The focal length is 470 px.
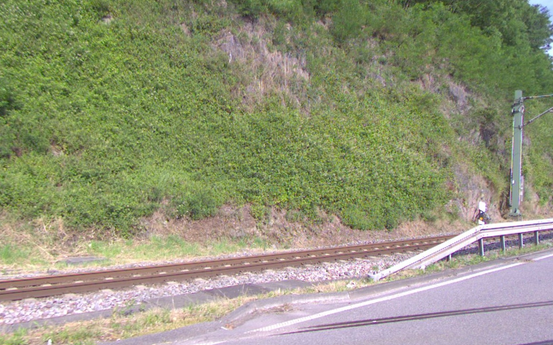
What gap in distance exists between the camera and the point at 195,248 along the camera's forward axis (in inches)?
503

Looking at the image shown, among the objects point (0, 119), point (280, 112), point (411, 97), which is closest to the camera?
point (0, 119)

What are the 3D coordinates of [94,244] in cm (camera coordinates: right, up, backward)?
(-475, -179, -1177)

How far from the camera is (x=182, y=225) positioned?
13775 mm

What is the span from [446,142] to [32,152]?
22.6m

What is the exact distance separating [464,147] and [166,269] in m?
23.2

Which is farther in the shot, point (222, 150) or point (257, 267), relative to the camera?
point (222, 150)

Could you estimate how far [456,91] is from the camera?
33153 millimetres

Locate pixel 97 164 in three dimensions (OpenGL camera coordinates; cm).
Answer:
(-570, 26, -1455)

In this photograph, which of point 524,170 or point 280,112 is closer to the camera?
point 280,112

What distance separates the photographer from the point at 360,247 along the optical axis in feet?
49.0

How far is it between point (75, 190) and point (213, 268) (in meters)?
5.73

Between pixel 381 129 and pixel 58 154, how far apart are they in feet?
54.0

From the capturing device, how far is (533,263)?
1091cm

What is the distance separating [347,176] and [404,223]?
4169mm

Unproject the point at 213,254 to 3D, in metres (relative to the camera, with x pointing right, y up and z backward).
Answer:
(-1.71, -2.14, -12.46)

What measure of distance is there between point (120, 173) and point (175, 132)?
12.2ft

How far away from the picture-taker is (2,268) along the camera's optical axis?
9893 millimetres

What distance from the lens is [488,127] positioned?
33.4 metres

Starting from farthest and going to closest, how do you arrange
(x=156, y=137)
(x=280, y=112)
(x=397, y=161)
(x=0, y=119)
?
(x=397, y=161), (x=280, y=112), (x=156, y=137), (x=0, y=119)

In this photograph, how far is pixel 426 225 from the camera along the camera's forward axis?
869 inches

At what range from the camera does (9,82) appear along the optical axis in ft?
47.4

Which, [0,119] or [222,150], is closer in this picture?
[0,119]
